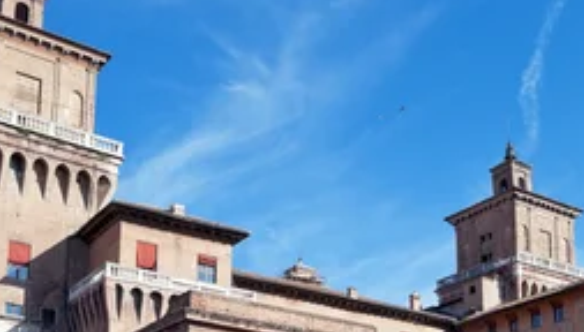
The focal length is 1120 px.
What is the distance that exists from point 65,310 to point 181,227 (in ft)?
20.9

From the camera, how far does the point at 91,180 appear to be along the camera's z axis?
5321 cm

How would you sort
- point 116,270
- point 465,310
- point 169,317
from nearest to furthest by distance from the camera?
point 169,317 < point 116,270 < point 465,310

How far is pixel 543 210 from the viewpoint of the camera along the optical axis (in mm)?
76779

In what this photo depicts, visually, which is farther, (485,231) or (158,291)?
(485,231)

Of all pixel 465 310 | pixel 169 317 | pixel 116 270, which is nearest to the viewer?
pixel 169 317

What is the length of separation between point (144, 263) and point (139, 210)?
234 centimetres

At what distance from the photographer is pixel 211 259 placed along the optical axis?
51.9 m

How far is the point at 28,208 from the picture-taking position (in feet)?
168

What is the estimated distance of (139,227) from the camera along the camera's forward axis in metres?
49.5

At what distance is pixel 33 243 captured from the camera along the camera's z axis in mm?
50800

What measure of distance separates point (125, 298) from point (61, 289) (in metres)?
4.94

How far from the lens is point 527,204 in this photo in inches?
2982

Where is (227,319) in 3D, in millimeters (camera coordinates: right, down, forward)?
(-2281, 5438, 39540)

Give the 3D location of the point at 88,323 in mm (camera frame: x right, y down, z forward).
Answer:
(-8763, 6869, 48848)

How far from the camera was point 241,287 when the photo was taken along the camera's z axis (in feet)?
182

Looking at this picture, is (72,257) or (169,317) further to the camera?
(72,257)

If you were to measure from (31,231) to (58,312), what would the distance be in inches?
150

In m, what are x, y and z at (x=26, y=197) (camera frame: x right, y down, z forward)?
(-11.82, 1.44, 51.13)

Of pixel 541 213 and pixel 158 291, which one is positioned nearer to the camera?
pixel 158 291

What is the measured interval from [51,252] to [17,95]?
24.5ft

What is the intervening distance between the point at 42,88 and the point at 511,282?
1334 inches

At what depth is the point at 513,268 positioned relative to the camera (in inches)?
2851
